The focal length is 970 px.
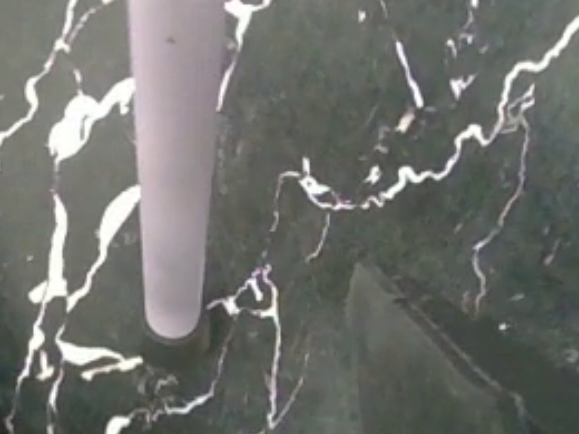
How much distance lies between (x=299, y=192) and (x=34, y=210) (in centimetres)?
8.3

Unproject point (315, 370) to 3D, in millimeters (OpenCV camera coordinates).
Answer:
(5, 38, 247)

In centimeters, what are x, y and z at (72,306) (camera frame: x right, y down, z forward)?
(-6.3, 2.5, 27.4)

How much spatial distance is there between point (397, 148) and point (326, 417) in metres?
0.069

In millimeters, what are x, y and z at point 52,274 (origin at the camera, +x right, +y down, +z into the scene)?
(-69, 17, 276)

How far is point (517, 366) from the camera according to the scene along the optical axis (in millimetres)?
103

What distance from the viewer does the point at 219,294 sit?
0.256m

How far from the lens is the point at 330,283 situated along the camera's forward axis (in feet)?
0.802

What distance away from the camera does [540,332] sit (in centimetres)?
22.7

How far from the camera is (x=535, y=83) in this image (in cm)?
22.4

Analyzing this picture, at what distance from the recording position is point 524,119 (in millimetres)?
226

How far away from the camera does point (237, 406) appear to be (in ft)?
0.838

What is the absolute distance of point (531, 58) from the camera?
22.4 cm

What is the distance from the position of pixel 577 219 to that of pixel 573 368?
0.033 metres

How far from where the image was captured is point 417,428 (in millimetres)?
116
